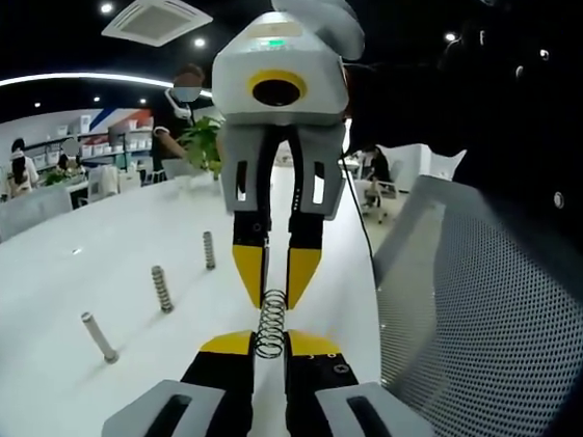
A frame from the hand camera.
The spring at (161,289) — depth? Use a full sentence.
By my estimate, the spring at (161,289) is 20.2 cm from the camera.
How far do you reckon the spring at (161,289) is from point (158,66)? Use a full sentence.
The distance from the spring at (161,289) to point (158,66) is 440.5 cm.
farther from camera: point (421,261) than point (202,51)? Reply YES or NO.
NO
